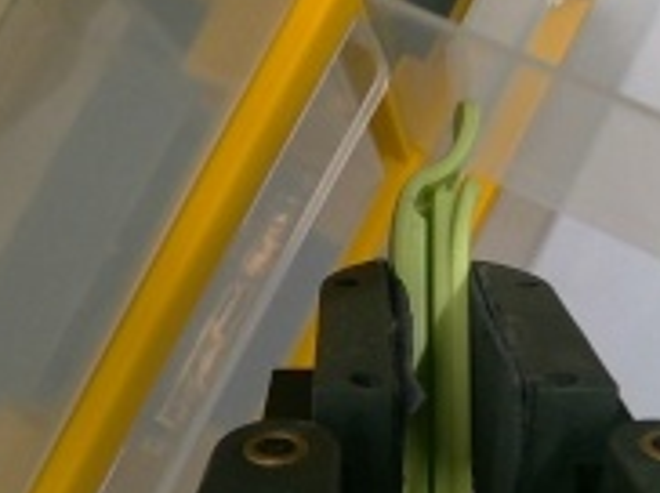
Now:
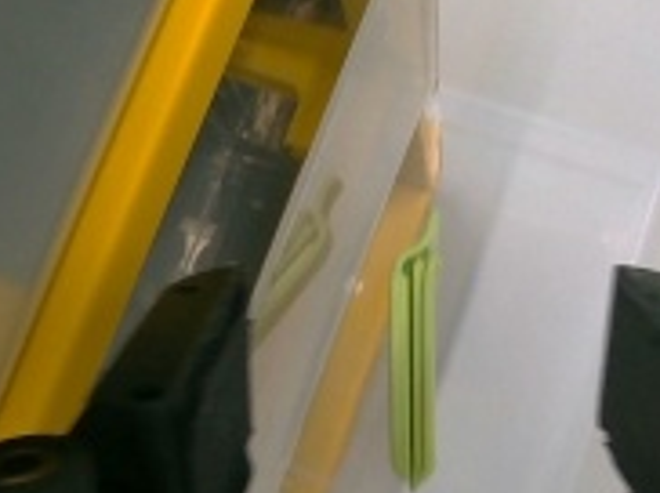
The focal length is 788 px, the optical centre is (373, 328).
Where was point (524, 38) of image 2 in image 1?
out of view
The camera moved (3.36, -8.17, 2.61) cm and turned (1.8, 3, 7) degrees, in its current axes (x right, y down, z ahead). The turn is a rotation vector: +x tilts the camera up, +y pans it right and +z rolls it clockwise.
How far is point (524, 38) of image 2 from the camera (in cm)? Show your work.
Match in image 1: out of view, so can't triangulate
Estimated depth ≈ 17.2 cm
